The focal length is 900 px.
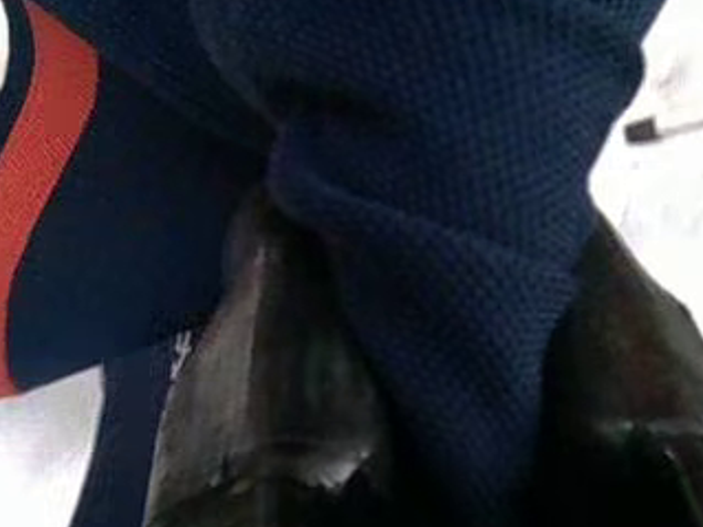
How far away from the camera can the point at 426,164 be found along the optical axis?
58 mm

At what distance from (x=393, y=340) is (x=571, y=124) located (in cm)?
1.9

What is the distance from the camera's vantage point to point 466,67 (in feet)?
0.185

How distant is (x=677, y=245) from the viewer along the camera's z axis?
0.936 m

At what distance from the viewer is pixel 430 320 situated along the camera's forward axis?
57mm

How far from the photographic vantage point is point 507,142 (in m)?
0.058

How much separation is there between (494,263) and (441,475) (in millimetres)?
15

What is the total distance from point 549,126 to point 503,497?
0.97 inches

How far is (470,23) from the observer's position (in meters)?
0.056

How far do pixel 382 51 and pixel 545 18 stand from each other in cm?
1.1

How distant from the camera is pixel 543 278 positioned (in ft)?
0.192

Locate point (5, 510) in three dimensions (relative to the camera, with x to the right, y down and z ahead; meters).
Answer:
(-0.265, 0.189, 0.669)

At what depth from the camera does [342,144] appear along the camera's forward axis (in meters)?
0.060

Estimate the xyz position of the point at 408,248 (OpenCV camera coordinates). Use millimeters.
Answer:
(4, -1, 57)

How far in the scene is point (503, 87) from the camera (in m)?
0.057

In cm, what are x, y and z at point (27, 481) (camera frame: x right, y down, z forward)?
(-25.1, 16.9, 67.7)

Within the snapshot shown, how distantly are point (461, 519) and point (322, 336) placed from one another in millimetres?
16
